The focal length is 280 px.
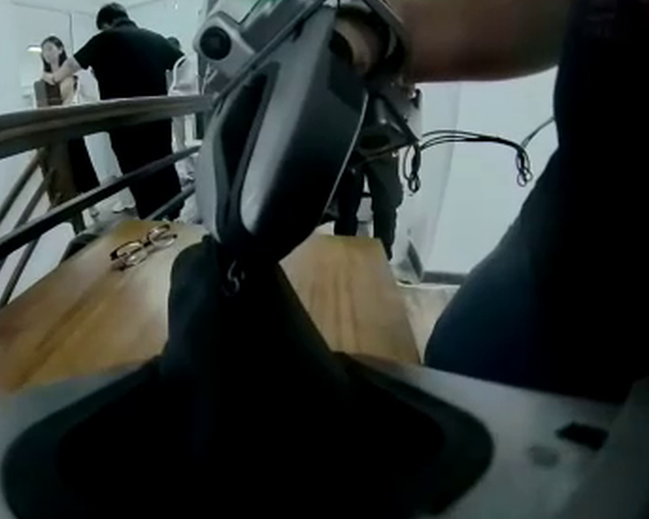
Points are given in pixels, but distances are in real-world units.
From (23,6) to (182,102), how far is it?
124.32 inches

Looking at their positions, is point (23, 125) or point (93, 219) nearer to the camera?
point (23, 125)

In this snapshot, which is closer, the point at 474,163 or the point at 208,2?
the point at 208,2

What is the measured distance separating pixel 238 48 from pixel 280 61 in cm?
3.6

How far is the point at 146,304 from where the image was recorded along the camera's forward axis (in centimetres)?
34.8

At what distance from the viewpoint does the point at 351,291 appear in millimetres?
443

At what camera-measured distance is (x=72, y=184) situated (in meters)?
1.535

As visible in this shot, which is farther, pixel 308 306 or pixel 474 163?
pixel 474 163

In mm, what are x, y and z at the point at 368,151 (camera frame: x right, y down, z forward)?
(30, -67, 175)

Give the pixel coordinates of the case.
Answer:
[259,455]

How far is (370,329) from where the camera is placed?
1.242ft

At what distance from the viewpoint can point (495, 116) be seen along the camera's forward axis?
122.7 cm

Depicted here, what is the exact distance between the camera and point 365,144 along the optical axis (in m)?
0.169

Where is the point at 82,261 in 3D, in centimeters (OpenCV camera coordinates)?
(-43.3, 1.7, 39.8)

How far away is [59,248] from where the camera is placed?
1.626m

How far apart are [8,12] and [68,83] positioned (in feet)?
4.912

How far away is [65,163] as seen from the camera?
1.439 metres

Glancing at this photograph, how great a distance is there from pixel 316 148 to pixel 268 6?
86mm
